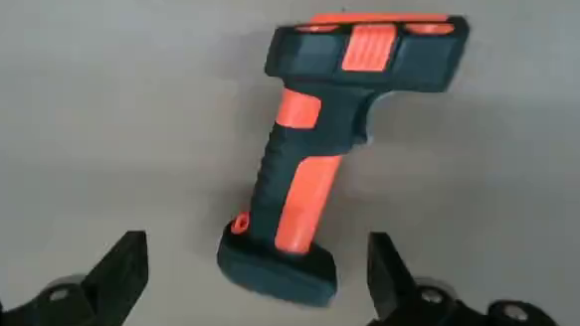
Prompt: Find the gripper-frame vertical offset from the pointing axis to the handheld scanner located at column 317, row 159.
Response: 18 mm up

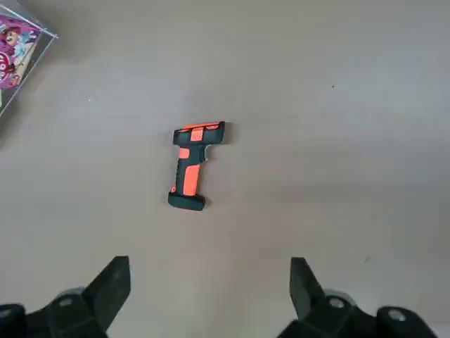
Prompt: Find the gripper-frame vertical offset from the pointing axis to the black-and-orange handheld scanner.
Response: 17 mm up

